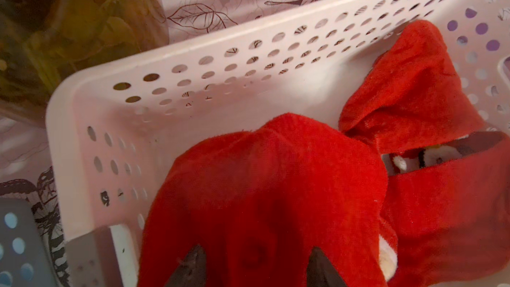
[INFO] the white basket at 185,59 left-right offset from the gripper axis (centimetres; use signs: + is right): -4
[INFO] remaining stroke from the jaw tips to the white basket at 185,59 (centimetres): 6
